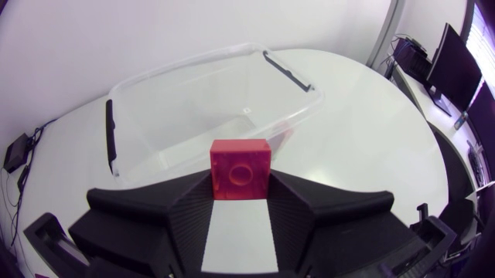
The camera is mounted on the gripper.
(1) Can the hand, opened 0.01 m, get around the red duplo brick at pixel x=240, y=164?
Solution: No.
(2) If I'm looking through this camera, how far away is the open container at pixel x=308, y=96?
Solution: 0.250 m.
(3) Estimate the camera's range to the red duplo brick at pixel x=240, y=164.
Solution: 0.092 m.
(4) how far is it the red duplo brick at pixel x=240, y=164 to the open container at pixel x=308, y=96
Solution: 0.200 m.
